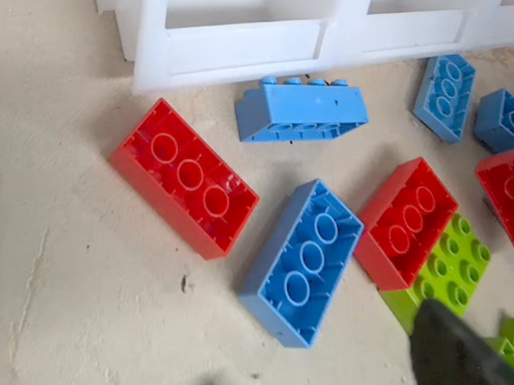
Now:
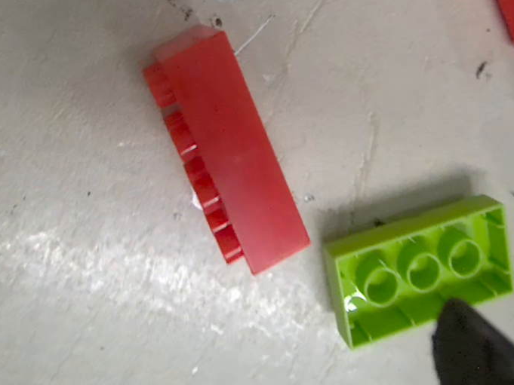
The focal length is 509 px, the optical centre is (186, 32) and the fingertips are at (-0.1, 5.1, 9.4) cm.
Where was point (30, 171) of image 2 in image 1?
out of view
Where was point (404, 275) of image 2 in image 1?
out of view
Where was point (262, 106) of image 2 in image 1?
out of view
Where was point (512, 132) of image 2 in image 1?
[230, 322]
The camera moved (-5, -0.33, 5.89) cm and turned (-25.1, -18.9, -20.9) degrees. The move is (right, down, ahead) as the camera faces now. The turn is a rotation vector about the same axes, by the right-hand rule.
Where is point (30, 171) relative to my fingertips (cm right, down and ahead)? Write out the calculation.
Match in image 1: out of view, so can't triangulate
Depth by eye ~ 16.2 cm
Right of the camera ~ -4.9 cm
Down from the camera ~ 4.2 cm
Offset = (right, down, depth) - fingertips = (-4.9, 4.2, 16.2) - (-0.1, 5.1, 9.4) = (-4.8, -0.9, 6.8) cm
Between the fingers? no
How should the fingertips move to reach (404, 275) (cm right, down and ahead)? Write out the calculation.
Match in image 1: out of view, so can't triangulate
Depth by eye ~ 17.3 cm
Right of the camera ~ 7.5 cm
Down from the camera ~ 7.8 cm
Offset = (right, down, depth) - fingertips = (7.5, 7.8, 17.3) - (-0.1, 5.1, 9.4) = (7.6, 2.7, 7.9) cm
Between the fingers? no
